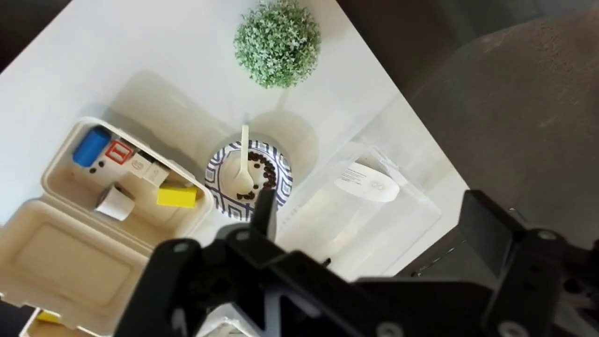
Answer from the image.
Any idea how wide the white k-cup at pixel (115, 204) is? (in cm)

5.3

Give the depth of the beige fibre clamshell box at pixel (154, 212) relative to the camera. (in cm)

62.0

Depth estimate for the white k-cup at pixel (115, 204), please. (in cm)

55.9

